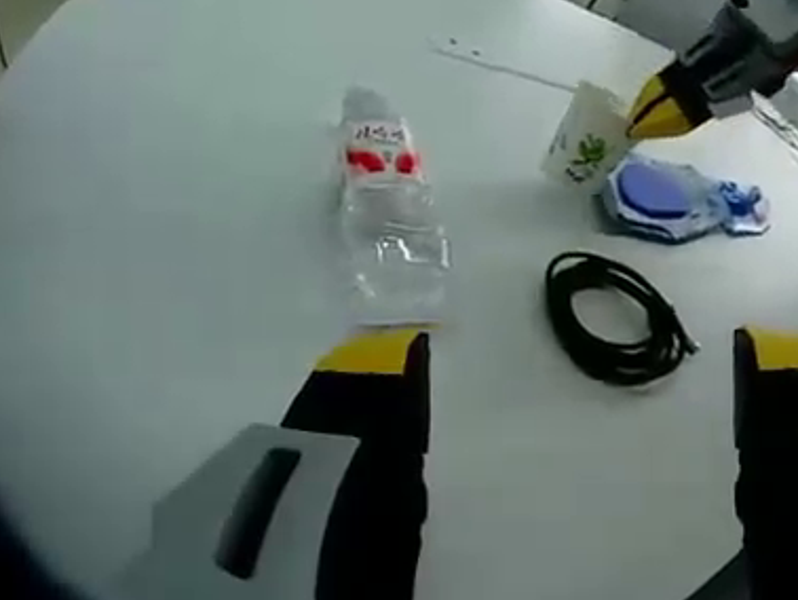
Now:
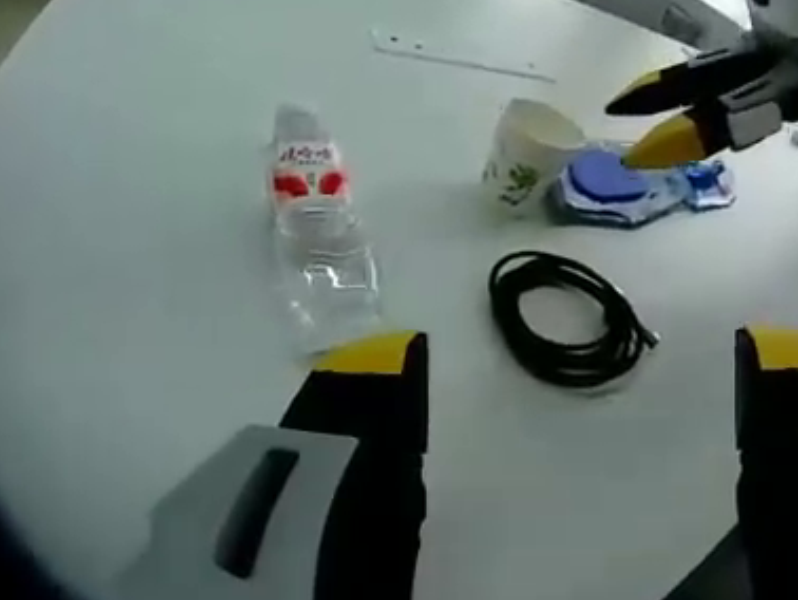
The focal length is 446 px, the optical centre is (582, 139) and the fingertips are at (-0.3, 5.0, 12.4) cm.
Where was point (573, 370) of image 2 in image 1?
[619, 368]
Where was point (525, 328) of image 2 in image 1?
[577, 324]
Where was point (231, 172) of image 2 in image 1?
[291, 154]
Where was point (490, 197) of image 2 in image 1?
[554, 179]
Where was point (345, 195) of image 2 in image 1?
[417, 176]
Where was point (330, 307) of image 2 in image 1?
[396, 282]
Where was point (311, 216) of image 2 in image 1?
[383, 192]
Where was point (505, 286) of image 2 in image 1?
[559, 283]
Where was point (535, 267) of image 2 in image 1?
[586, 268]
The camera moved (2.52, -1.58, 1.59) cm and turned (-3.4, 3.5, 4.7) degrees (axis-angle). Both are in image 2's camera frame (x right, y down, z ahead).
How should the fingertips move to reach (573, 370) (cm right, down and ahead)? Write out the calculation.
Same point in image 1: (619, 368)
Lens distortion: large, but it mostly cancels out here
With the camera's turn undone = (619, 368) rotated by (3.4, -3.5, -4.7) degrees = (608, 332)
Shift in y = 332 - 370 = -38 px
Pixels from centre = 332 - 139 = 193 px
Depth = (focal length × move down - pixels from centre × move ahead) / shift = (446 × (-1.58) - 193 × 1.59) / (-38) = (-704.68 - 306.87) / (-38) = -1011.55 / (-38) = 26.6 cm
Right of the camera ≈ -0.6 cm
Down from the camera ≈ 15.3 cm
From the fingertips = (right, down, depth) - fingertips = (-0.6, 15.3, 26.6) - (-0.3, 5.0, 12.4) = (-0.3, 10.3, 14.2) cm
Between the fingers? no
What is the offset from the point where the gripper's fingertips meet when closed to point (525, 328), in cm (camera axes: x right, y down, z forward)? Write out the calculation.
Same point in image 1: (577, 324)
Lens distortion: too large to triangulate
Depth ≈ 26.8 cm
Right of the camera ≈ -3.7 cm
Down from the camera ≈ 12.2 cm
From the fingertips = (right, down, depth) - fingertips = (-3.7, 12.2, 26.8) - (-0.3, 5.0, 12.4) = (-3.4, 7.2, 14.4) cm
Between the fingers? no
